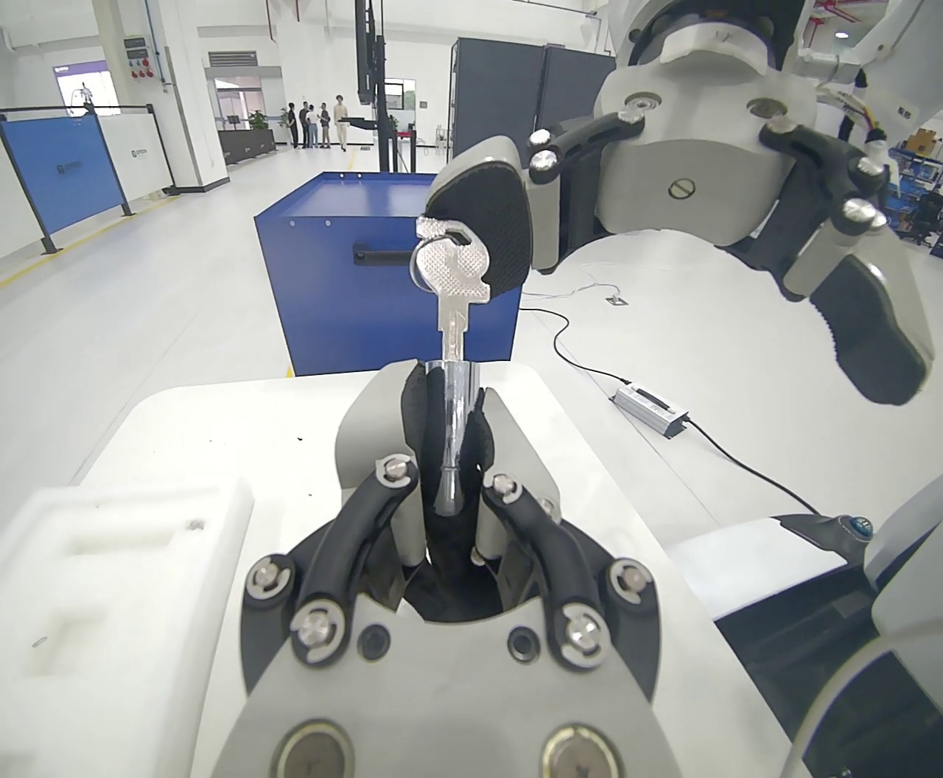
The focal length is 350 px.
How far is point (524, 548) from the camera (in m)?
0.078
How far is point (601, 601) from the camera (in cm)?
6.9
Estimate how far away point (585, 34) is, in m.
4.732
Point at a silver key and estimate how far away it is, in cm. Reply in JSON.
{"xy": [453, 268], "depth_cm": 12.4}
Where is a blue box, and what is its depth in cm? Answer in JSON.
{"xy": [335, 242], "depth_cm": 51.2}
